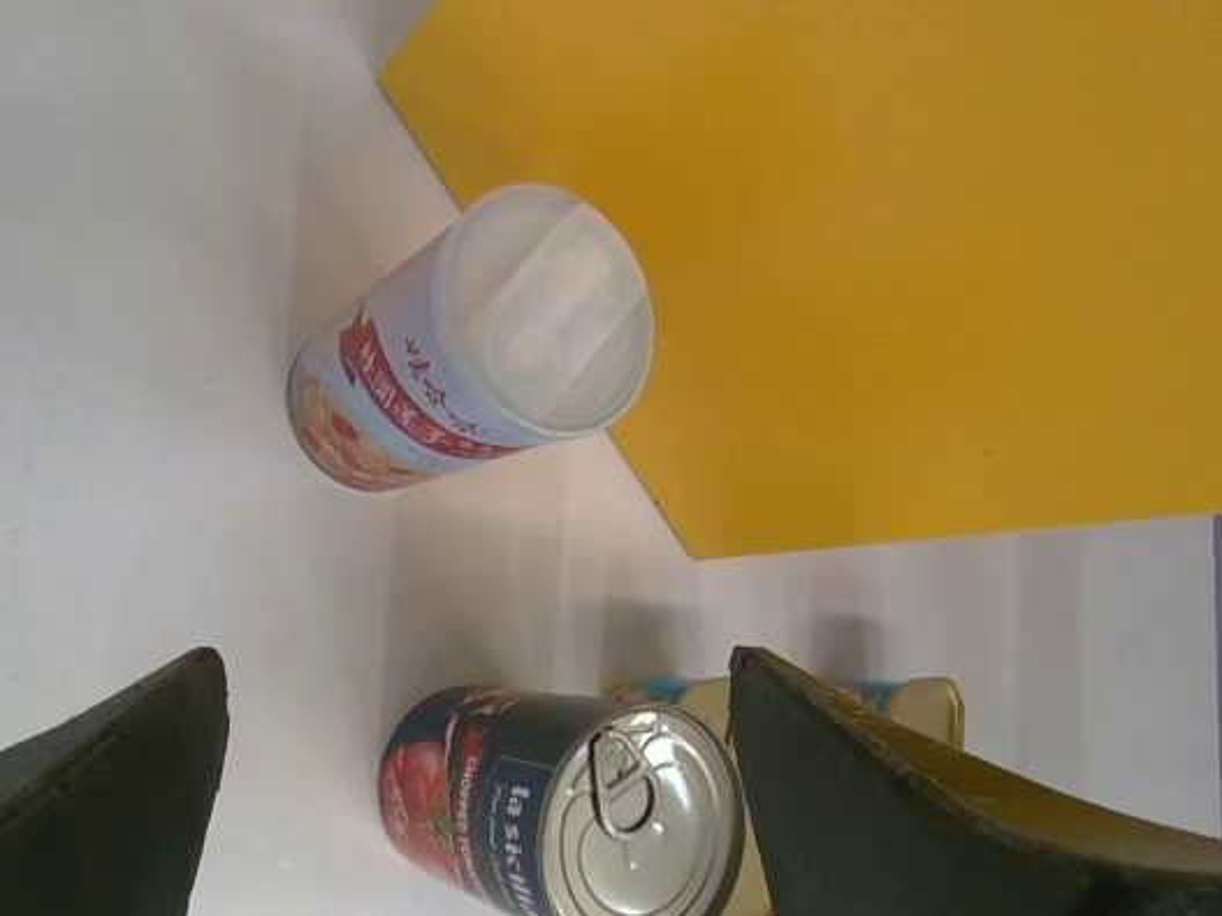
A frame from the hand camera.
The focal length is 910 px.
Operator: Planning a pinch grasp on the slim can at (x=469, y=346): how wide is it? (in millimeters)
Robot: Around 61 millimeters
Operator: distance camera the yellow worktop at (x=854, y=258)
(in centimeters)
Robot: Around 26.1 centimeters
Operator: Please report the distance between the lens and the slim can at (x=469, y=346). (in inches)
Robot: Around 8.6 inches
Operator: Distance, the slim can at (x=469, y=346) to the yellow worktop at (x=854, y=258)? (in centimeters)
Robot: Around 12.4 centimeters
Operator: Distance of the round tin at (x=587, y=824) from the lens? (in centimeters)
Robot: Around 24.8 centimeters
